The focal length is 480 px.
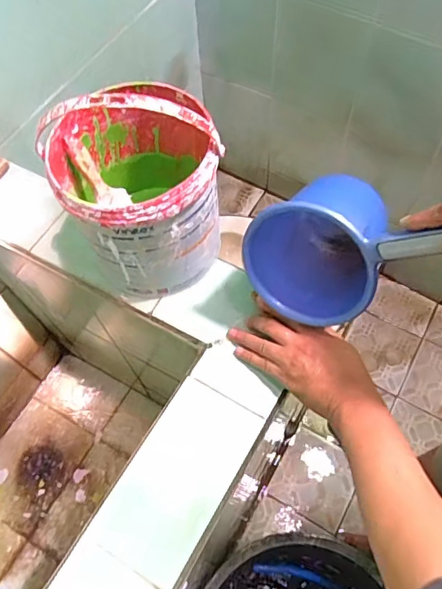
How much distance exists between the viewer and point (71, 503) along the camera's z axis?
114.9 cm

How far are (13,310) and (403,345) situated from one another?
1.059m

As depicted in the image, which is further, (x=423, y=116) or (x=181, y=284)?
(x=423, y=116)

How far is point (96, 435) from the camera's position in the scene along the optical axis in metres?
1.219

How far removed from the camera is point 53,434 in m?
1.223

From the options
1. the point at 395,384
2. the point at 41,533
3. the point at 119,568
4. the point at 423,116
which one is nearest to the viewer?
the point at 119,568

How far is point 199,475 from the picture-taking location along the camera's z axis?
1.815 feet

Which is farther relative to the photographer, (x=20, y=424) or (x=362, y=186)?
(x=20, y=424)

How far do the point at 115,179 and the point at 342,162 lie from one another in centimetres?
72.6

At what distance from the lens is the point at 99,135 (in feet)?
1.965

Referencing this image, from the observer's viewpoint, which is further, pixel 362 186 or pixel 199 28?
pixel 199 28

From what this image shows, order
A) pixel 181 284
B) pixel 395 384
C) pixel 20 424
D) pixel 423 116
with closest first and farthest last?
pixel 181 284 < pixel 423 116 < pixel 20 424 < pixel 395 384

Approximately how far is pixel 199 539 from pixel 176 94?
0.496 m

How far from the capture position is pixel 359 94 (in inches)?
39.97

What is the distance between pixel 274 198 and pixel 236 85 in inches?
14.93

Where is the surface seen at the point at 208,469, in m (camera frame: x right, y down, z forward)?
(-0.014, 0.201, 0.556)

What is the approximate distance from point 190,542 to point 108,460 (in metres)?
0.727

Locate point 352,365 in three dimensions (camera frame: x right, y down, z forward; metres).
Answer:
(0.145, 0.078, 0.527)

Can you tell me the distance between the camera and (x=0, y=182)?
76.6 cm

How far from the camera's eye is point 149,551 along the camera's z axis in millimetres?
515

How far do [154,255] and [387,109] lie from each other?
73.3 centimetres

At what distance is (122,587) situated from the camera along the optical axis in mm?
494

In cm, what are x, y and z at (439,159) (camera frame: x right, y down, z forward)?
(46.2, -28.7, 101.2)
